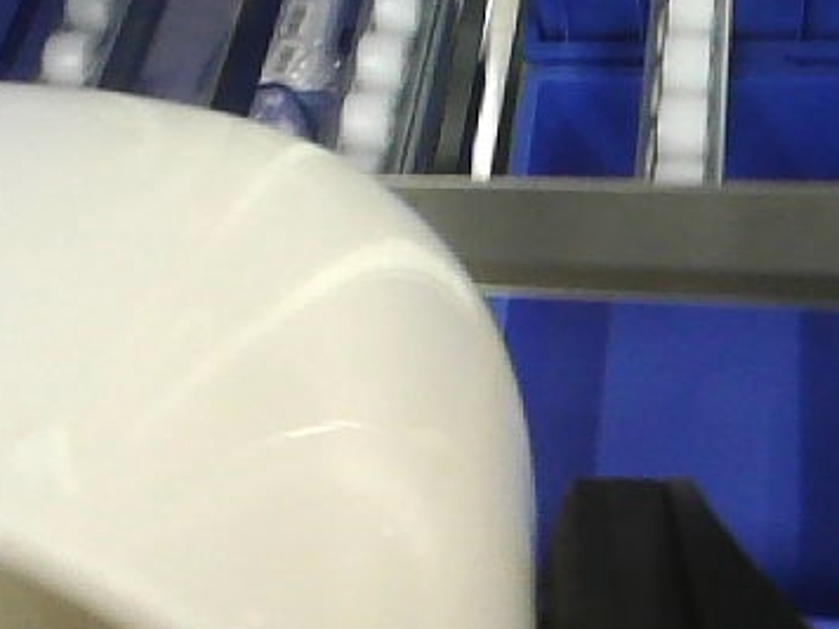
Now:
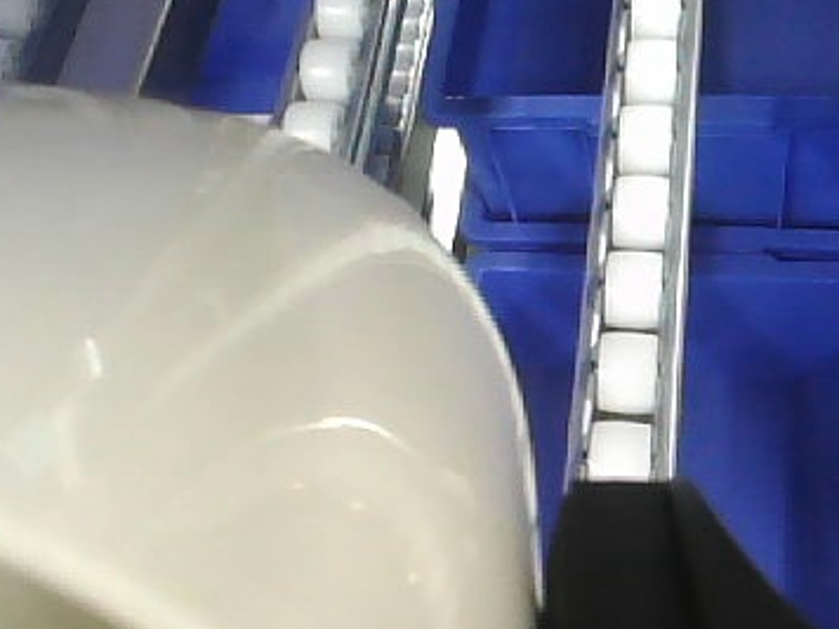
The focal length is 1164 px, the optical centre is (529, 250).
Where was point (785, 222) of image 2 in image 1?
[805, 33]
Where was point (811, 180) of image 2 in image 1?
out of view
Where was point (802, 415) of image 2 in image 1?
hidden
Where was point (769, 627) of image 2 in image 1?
on the gripper
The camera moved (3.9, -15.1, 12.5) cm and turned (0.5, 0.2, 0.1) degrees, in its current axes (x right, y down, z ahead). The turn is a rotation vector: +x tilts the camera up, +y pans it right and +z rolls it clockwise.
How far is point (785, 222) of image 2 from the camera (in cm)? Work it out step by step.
Match in image 1: (805, 33)
Lens distortion: small
Corrected for the turn = (805, 33) rotated by (-0.5, -0.2, -0.1) degrees = (800, 43)
Parallax in y = 43 − 222 = -179 px
Pixels from centre = 43 − 250 = -207 px
Depth = (focal length × move down − pixels from centre × move ahead) ÷ parallax = (1164 × (-15.1) − (-207) × 12.5) ÷ (-179) = (-17576.4 − (-2587.5)) ÷ (-179) = -14988.9 ÷ (-179) = 83.7 cm
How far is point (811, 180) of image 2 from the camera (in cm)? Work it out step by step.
Match in image 1: out of view, so can't triangulate
Depth by eye ≈ 78.0 cm
